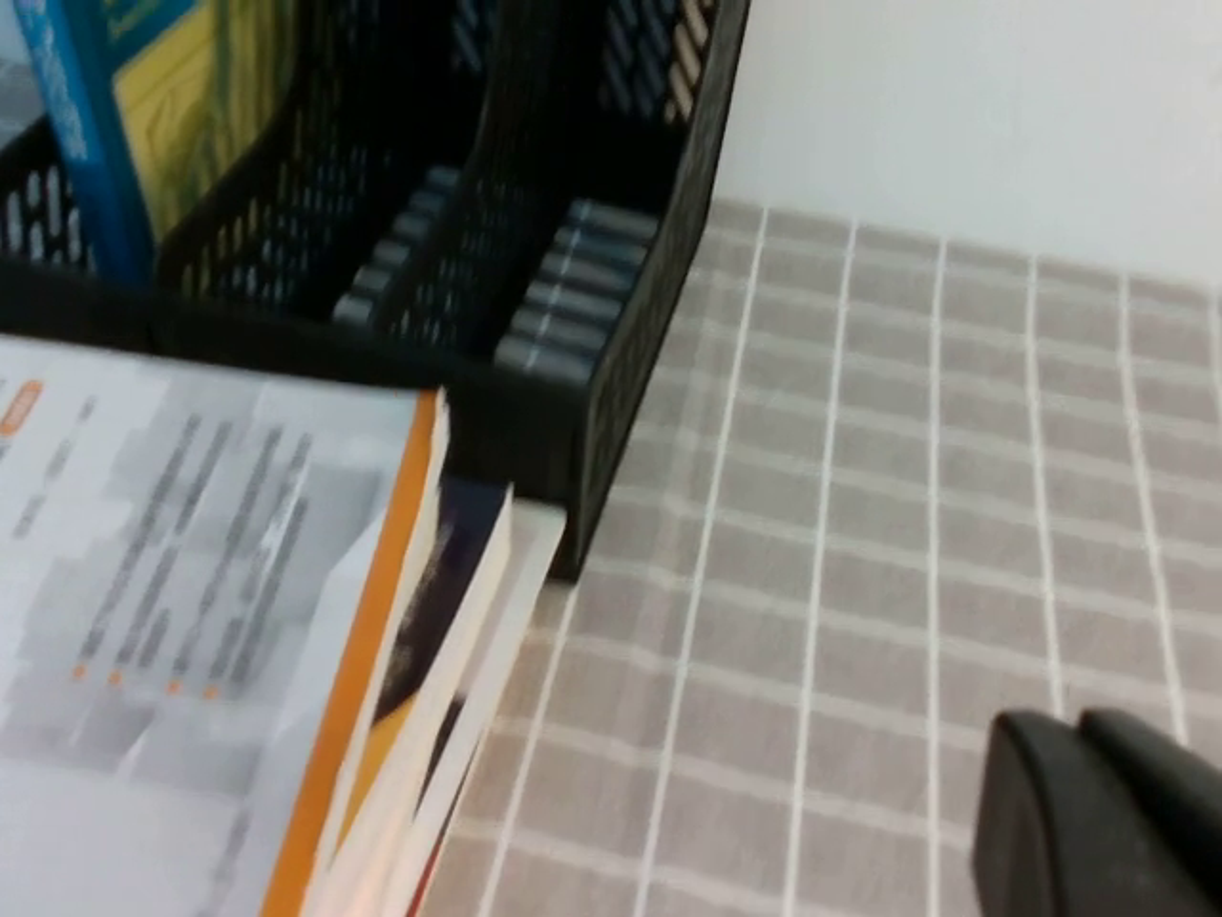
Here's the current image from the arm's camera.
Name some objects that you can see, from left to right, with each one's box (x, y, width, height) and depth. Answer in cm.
black plastic basket: [0, 0, 748, 579], 53.7 cm
white book: [0, 336, 449, 581], 28.7 cm
white book: [346, 502, 219, 415], 41.1 cm

